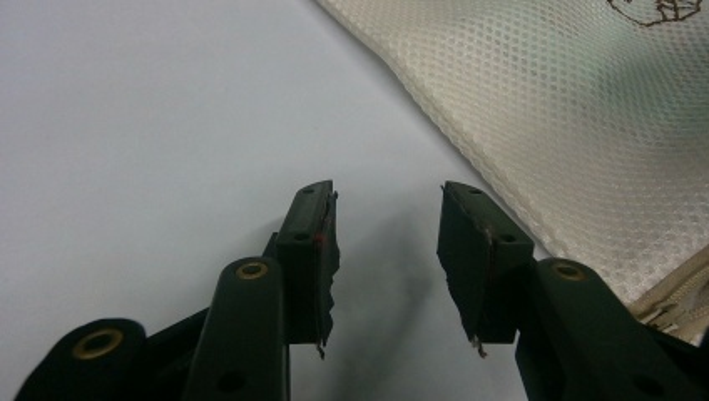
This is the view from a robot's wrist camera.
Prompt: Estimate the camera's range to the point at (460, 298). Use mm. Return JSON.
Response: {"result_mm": 85}

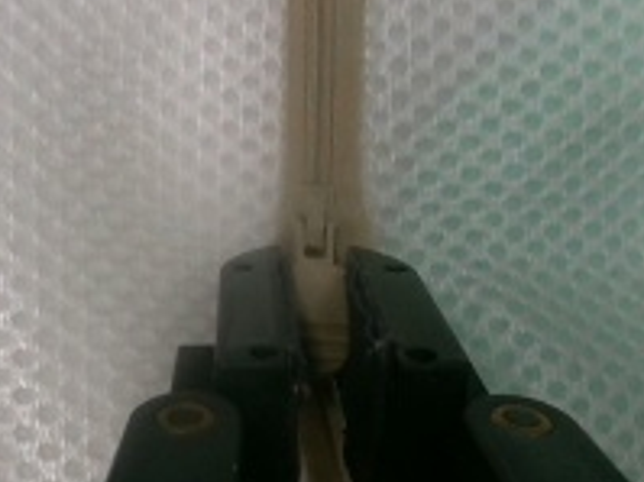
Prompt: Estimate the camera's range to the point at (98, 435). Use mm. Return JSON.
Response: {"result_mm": 107}

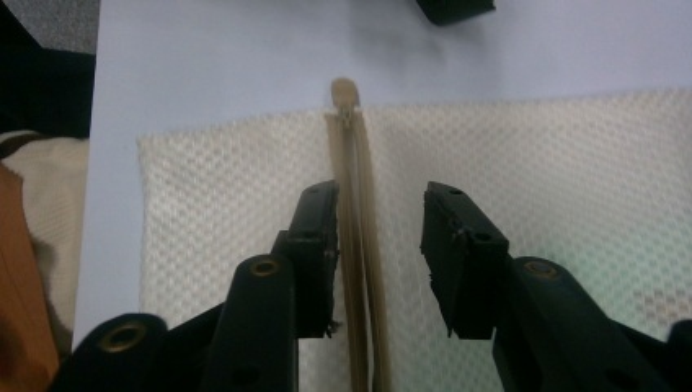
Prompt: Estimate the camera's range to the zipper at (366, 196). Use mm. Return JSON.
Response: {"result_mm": 143}

